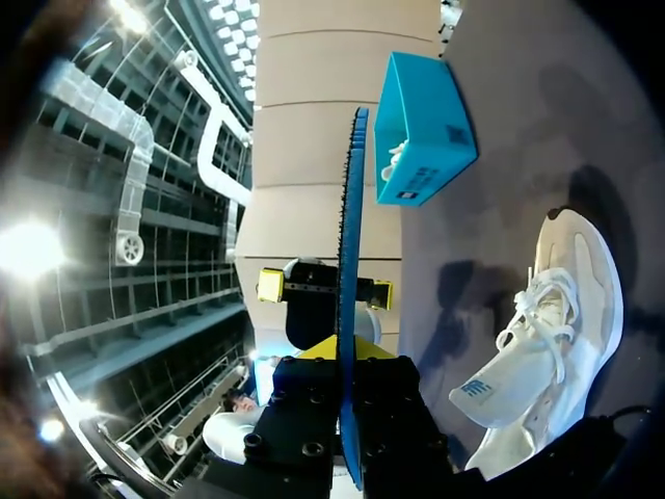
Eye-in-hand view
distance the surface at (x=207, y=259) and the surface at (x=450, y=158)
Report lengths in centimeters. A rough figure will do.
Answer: 712
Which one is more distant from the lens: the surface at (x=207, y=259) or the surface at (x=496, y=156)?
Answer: surface at (x=207, y=259)
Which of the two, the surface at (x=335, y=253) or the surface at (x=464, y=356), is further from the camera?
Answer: surface at (x=335, y=253)
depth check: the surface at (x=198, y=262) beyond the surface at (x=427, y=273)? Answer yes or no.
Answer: yes
